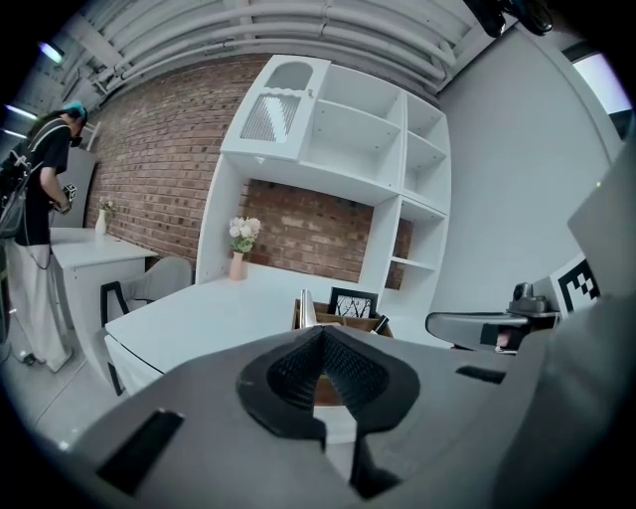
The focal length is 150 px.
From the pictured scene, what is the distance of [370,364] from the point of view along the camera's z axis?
0.06 metres

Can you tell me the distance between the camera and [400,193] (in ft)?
1.73

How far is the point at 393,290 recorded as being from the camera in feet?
2.64

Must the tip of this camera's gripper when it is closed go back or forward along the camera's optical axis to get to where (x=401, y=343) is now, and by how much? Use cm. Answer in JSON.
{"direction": "back", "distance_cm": 4.1}

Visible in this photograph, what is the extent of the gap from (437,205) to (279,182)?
0.75m

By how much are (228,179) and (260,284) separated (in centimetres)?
48.4

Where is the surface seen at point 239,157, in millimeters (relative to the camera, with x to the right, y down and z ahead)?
(-298, -360, 470)

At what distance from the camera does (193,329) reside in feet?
0.87

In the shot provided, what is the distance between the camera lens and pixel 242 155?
45.7 centimetres

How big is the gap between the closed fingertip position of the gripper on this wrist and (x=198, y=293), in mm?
528

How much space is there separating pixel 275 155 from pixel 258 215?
0.39m

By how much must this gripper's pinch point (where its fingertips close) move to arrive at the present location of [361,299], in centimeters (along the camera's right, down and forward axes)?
(8.7, 5.3, 21.7)

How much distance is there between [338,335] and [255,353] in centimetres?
5.7

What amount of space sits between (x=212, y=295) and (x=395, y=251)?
0.95 m

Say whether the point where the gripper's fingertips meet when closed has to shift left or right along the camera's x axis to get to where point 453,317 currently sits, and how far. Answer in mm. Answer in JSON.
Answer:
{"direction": "right", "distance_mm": 129}

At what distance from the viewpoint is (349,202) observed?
817 millimetres

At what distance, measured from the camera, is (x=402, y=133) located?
508 millimetres

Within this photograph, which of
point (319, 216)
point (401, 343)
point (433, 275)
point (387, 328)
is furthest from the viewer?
point (319, 216)

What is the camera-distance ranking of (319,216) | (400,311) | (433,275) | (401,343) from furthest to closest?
1. (319,216)
2. (400,311)
3. (433,275)
4. (401,343)

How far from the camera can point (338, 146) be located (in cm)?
71.7

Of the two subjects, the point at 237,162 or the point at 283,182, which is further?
the point at 283,182

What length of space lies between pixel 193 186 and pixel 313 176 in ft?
2.53

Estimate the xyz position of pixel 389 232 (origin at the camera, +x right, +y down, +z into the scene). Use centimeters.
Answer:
(28.2, -8.6, 57.3)

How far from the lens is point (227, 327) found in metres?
0.32

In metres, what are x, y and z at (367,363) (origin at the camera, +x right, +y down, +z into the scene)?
(0.024, 0.055, 0.063)

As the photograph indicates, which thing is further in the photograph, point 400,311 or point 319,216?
point 319,216

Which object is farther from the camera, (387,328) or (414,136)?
(414,136)
